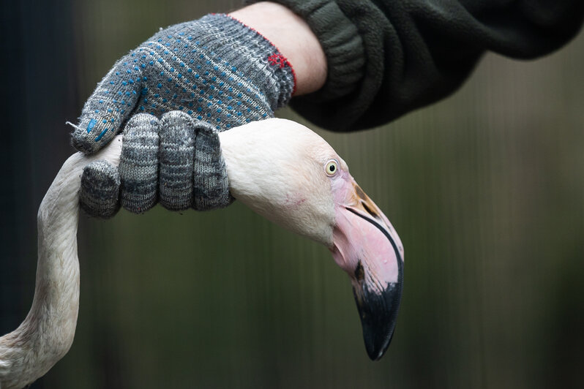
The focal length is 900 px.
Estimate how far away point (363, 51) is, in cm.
63.3
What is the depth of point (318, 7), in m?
0.615
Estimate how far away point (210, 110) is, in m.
0.542
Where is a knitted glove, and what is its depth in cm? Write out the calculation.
Position in the image: (190, 80)
Edges: (85, 107), (285, 58)
Size in pixels = sqrt((285 - 85)^2 + (107 - 58)^2) = 206 px
True size: about 12.3 cm
Distance from the camera = focal length * true size / size in pixels = 900 * 12.3 / 206 = 53.7 cm
